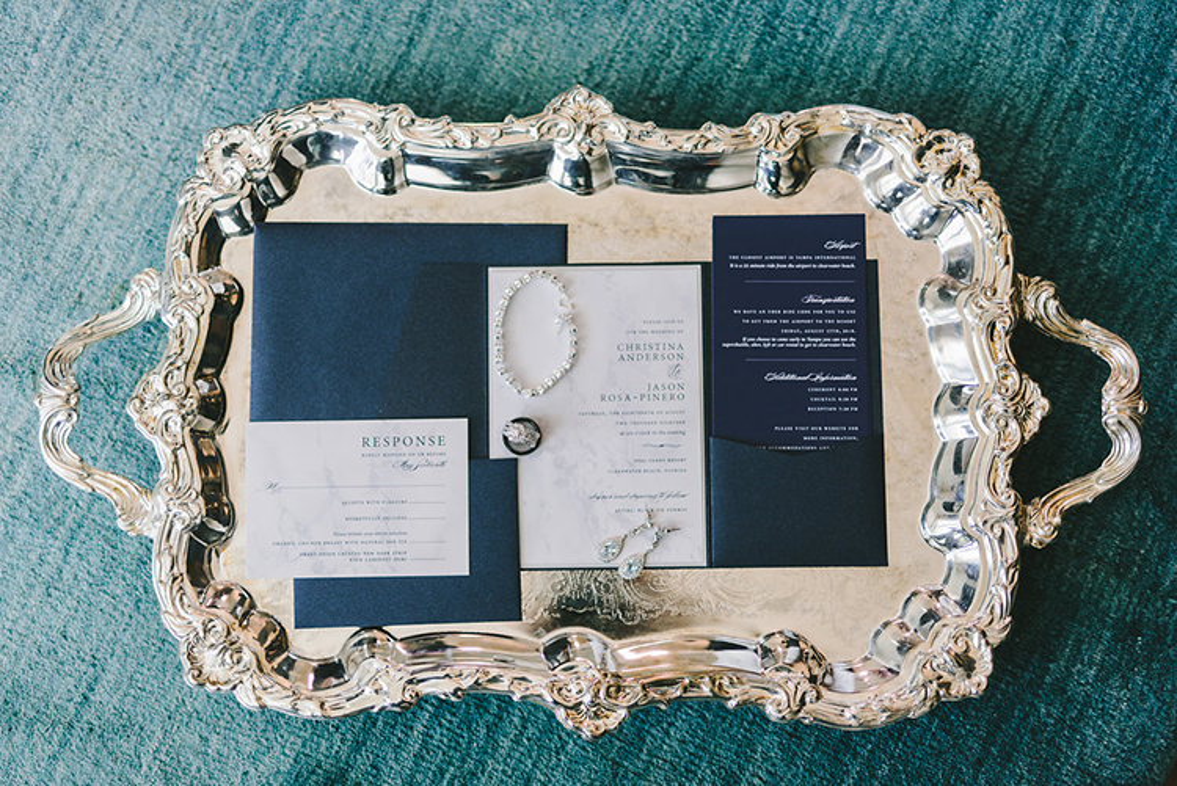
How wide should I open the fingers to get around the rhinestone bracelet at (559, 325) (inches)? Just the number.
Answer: 1.9
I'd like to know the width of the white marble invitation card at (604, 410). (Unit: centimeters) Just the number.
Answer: 12.4
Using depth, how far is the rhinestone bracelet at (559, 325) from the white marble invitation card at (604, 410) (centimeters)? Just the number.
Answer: 5.6
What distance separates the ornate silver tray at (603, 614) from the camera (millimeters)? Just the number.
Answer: 521
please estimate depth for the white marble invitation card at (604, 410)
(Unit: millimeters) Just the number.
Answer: 526
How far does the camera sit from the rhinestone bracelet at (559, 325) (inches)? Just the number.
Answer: 20.7
